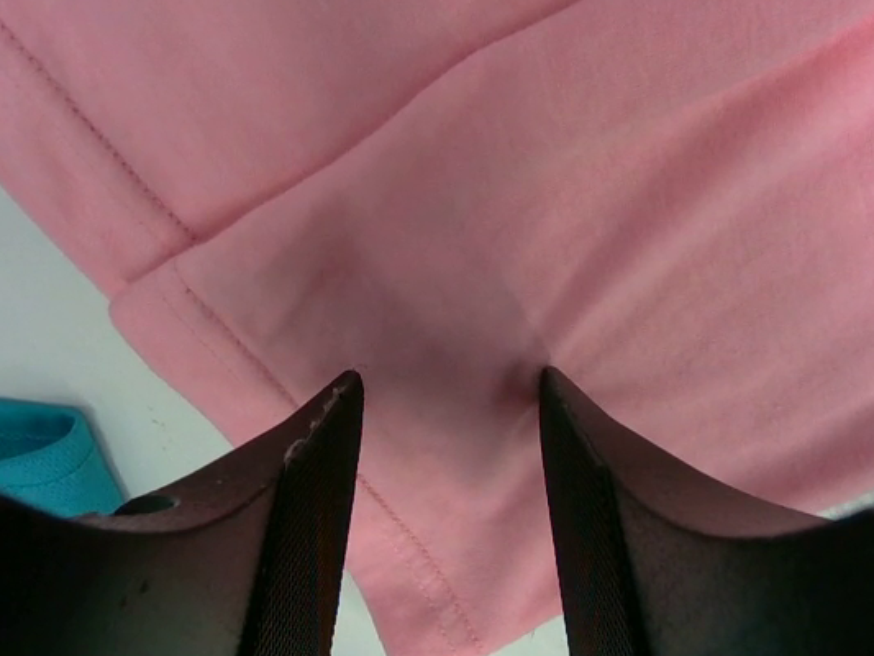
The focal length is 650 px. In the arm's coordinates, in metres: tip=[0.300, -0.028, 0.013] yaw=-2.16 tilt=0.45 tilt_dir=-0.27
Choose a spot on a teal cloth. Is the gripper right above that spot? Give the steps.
Teal cloth: pixel (25, 451)
Where the gripper would land: (448, 371)
Gap right in the picture ≈ -0.116 m
Gap up in the picture ≈ -0.031 m
Picture right, in the arm's axes = (cos(yaw), sin(yaw)) = (cos(-2.16), sin(-2.16)) = (-0.556, -0.831)
Picture up, in the arm's axes = (-sin(yaw), cos(yaw)) = (0.831, -0.556)
Move = gap right * picture right + gap up * picture up = -0.116 * (-0.556, -0.831) + (-0.031) * (0.831, -0.556) = (0.039, 0.114) m
Goal = tip + move = (0.300, -0.028) + (0.039, 0.114) = (0.339, 0.086) m
Length of the move = sqrt(0.039^2 + 0.114^2) = 0.120 m
Lined up (within 0.02 m)? 0.120 >= 0.02, so no
